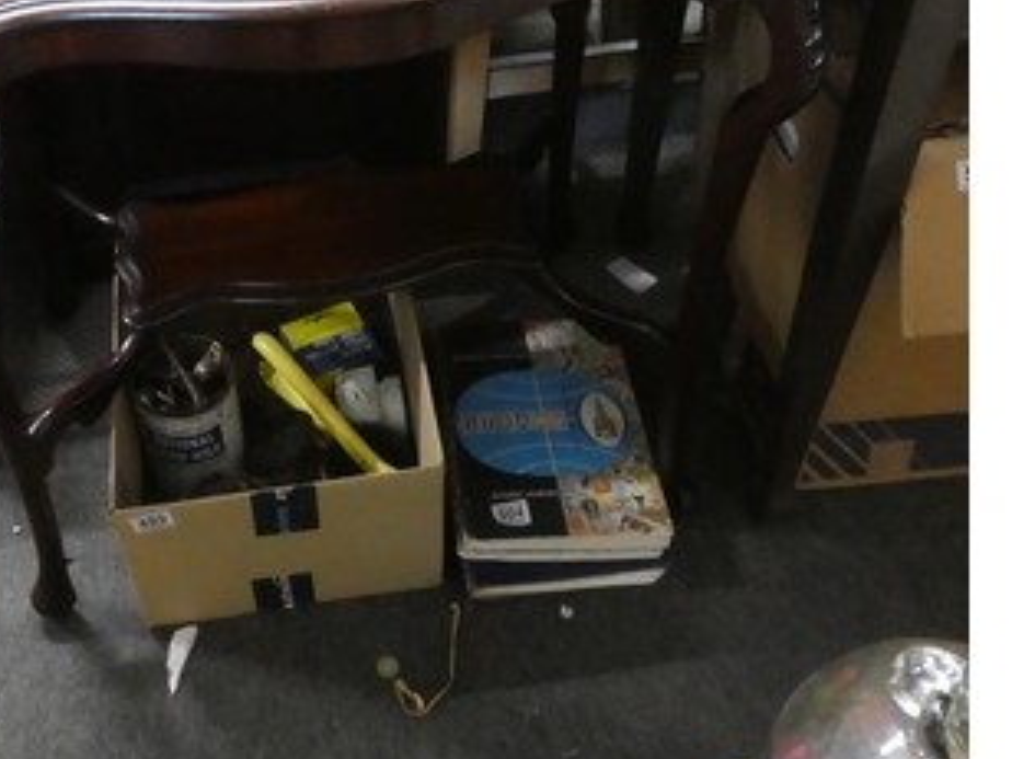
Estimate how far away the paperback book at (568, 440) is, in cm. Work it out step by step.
Endpoints: (552, 318), (552, 561)
Physical size ~ 26.3 cm
Size in pixels = 561 - 318 = 243 px
Focal length ~ 1160 px
Depth = focal length * physical size / size in pixels = 1160 * 26.3 / 243 = 125.5 cm
